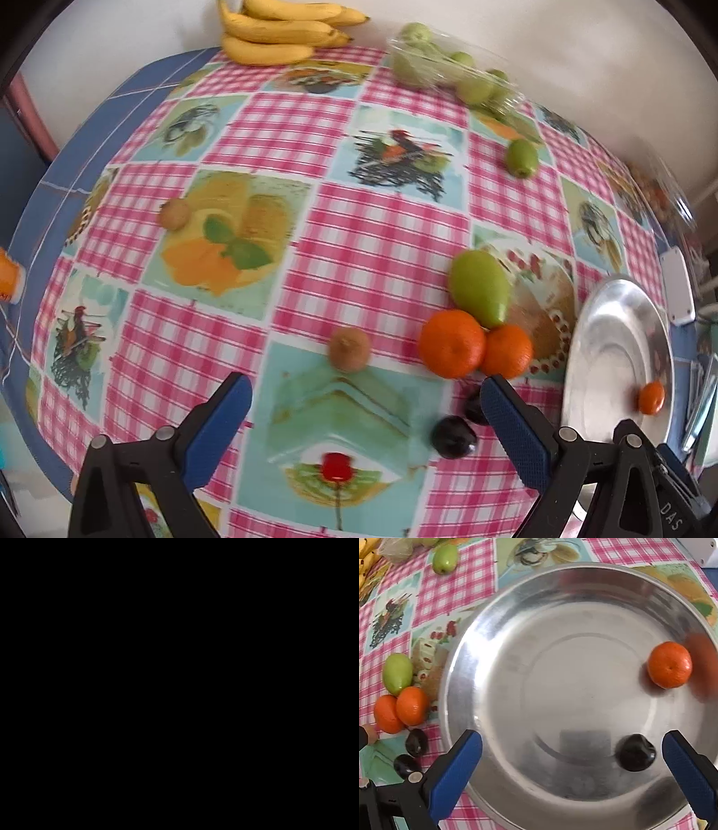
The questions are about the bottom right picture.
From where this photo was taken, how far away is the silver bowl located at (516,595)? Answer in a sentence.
The silver bowl located at (516,595) sits about 18.1 cm away.
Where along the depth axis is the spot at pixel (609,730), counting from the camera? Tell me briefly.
15.8 cm.
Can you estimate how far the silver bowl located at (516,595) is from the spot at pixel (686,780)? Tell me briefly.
18.6 cm or so.
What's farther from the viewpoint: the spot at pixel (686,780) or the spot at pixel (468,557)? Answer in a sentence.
The more distant is the spot at pixel (468,557).
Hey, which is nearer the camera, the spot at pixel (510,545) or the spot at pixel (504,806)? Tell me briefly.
The spot at pixel (504,806).
